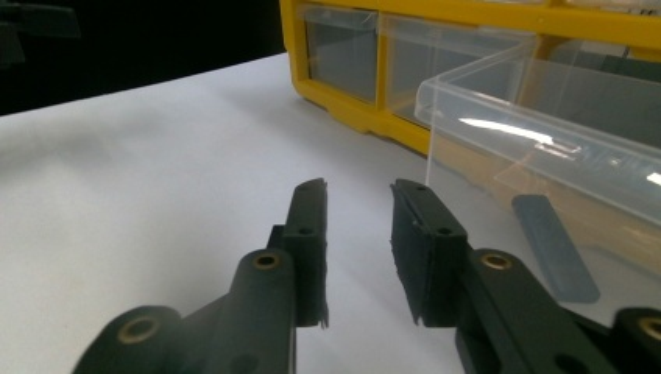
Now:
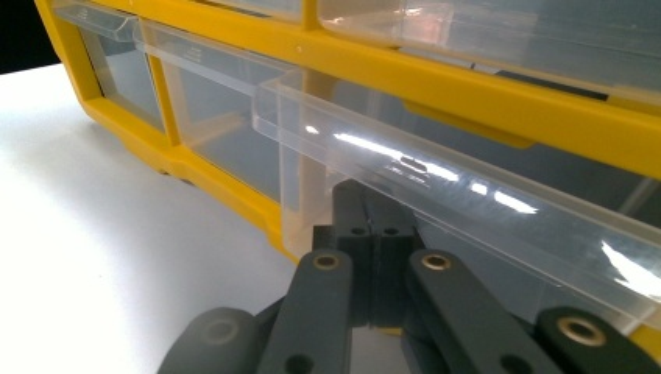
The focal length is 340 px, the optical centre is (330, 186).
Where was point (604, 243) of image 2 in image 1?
out of view
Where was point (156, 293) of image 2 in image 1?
[386, 205]
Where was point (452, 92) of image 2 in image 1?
out of view
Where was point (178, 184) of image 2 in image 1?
[377, 141]
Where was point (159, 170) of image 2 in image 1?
[363, 130]
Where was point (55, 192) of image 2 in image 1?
[292, 141]
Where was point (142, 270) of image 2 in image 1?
[371, 191]
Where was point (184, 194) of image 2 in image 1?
[384, 147]
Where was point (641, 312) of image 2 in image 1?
out of view
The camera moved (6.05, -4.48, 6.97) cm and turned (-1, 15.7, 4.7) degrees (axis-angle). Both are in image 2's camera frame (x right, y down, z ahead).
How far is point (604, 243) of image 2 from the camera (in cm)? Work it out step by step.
Same point in image 1: out of view, so can't triangulate
Depth ≈ 5.7 cm
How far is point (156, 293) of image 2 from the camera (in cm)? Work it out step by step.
Same point in image 1: (386, 205)
Lens distortion: small
Corrected for the turn = (386, 205) rotated by (1, -15.7, -4.7) degrees = (293, 198)
Shift in x = 293 − 156 = 137 px
Pixels from centre = 293 − 330 = -37 px
Depth = (focal length × move right − pixels from centre × move ahead) / shift = (340 × 6.05 − (-37) × 6.97) / 137 = (2057 − (-257.89)) / 137 = 2314.89 / 137 = 16.9 cm
